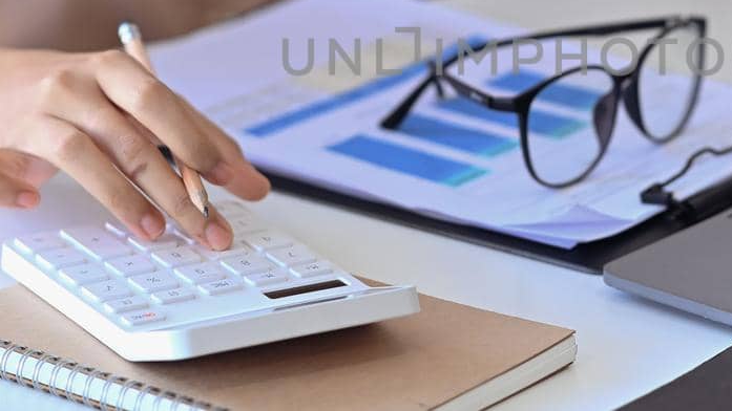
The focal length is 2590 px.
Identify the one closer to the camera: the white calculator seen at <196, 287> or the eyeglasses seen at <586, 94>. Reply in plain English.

Of the white calculator seen at <196, 287> and the eyeglasses seen at <586, 94>, the one in front from the camera's view is the white calculator.

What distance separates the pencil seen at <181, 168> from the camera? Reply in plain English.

The photo places the pencil seen at <181, 168> at a depth of 0.903 m.

